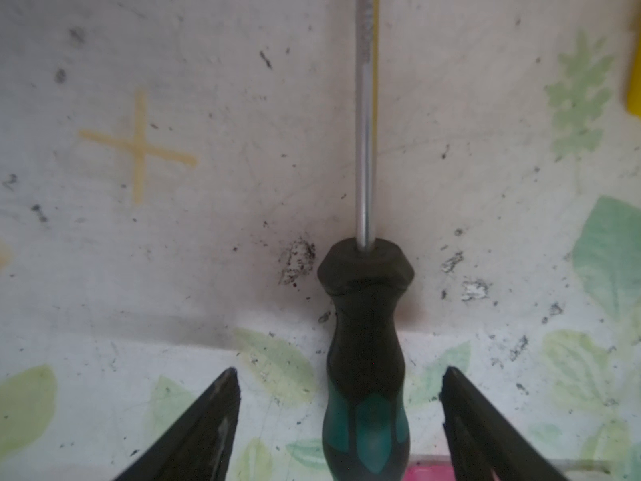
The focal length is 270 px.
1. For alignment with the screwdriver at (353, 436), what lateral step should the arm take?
4 mm right.
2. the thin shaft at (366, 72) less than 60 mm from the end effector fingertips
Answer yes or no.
No.
